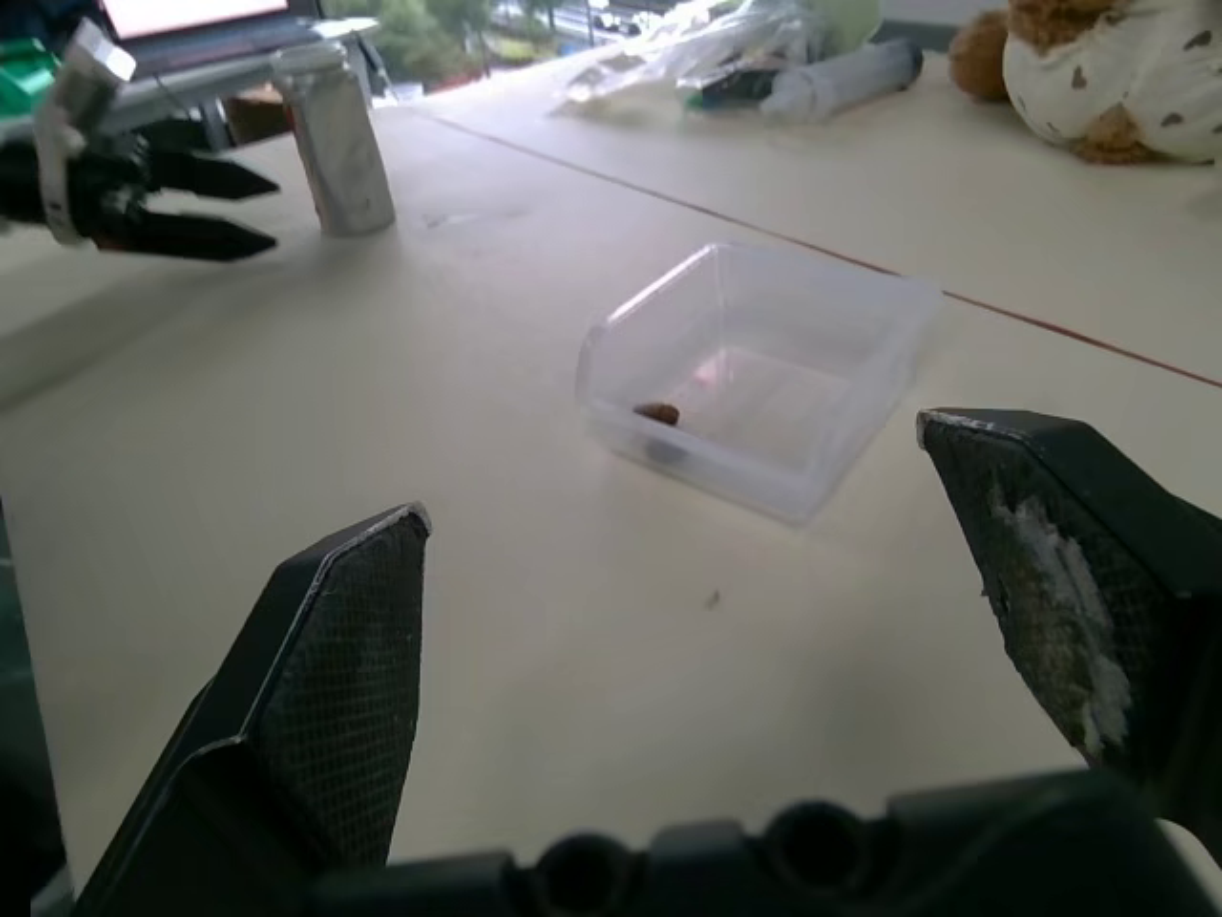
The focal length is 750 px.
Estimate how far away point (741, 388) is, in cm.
29.4
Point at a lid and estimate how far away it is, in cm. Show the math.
Location: (329, 56)
Edge pixels: (274, 65), (346, 52)
Size in the image = √((346 - 274)² + (65 - 52)²) = 73 px
Real size ≈ 3.8 cm
Depth = focal length × real size / size in the image = 750 × 3.8 / 73 = 39.0 cm
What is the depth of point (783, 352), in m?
0.311
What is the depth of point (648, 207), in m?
0.455
